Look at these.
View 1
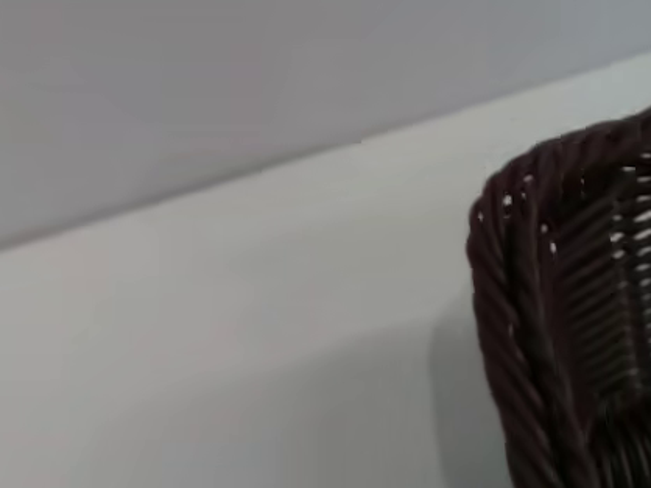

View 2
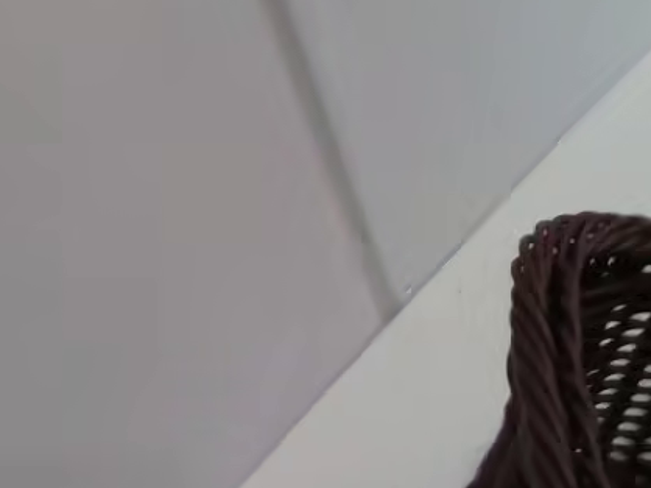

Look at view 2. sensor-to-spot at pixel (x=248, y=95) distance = 341 mm
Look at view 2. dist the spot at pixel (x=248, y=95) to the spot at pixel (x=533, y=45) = 178 mm
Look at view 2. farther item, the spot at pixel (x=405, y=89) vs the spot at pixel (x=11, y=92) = The spot at pixel (x=405, y=89)
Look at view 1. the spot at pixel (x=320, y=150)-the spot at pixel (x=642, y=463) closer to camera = The spot at pixel (x=642, y=463)
